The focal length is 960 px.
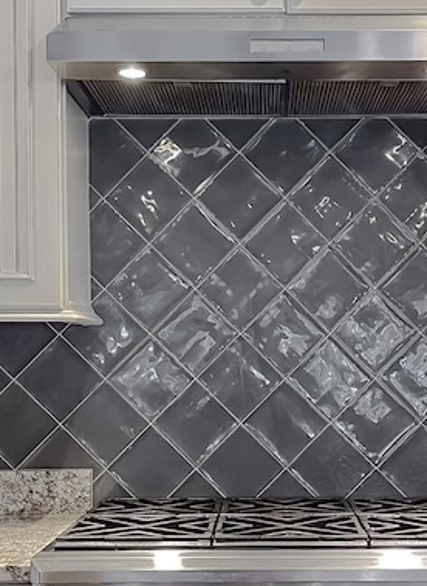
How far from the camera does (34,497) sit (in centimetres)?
232

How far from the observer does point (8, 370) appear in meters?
2.38

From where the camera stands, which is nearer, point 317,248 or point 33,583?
point 33,583

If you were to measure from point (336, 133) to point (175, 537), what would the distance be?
1077mm

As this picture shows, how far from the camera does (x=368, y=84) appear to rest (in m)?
2.11

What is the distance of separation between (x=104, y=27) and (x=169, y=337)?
2.39 ft

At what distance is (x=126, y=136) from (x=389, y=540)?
1174mm

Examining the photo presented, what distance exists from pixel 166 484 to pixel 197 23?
1.06m

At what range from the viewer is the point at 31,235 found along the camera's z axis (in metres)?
2.10

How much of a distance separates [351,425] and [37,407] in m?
0.77

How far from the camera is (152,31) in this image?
1.96 m

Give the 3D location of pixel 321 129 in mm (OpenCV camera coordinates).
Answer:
(264, -396, 2391)

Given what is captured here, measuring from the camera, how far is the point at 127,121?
2.41 metres

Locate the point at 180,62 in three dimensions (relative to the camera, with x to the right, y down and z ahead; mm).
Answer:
(-63, -450, 1966)

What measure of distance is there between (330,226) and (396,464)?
0.61 meters

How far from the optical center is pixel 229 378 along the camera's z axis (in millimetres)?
2352

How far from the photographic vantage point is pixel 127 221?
2.39m

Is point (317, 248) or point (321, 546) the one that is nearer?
point (321, 546)

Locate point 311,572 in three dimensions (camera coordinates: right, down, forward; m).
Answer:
(0.18, 0.51, 1.71)

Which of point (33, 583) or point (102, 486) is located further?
point (102, 486)

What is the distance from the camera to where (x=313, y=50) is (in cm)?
192
